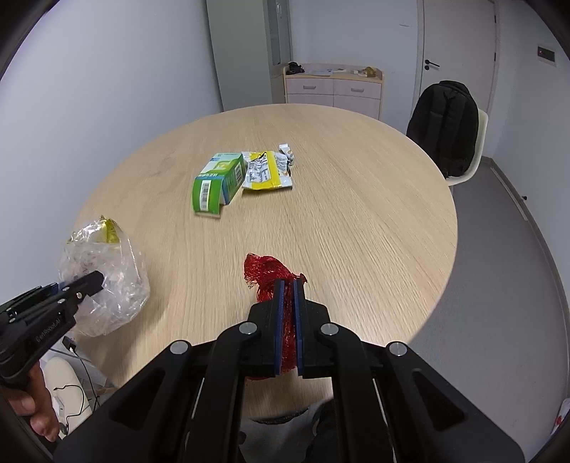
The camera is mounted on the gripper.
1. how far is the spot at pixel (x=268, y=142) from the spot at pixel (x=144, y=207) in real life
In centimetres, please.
Around 28 cm.
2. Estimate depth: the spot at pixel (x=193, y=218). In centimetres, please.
The camera is 29 cm from the spot at pixel (x=193, y=218).
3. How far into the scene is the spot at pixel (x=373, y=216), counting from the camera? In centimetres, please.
It's roughly 27 cm from the lens.
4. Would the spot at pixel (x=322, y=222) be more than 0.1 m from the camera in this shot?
Yep.
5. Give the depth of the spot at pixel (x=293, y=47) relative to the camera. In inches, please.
61 in, roughly.
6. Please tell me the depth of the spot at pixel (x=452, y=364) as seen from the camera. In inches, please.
It's roughly 25 in from the lens.
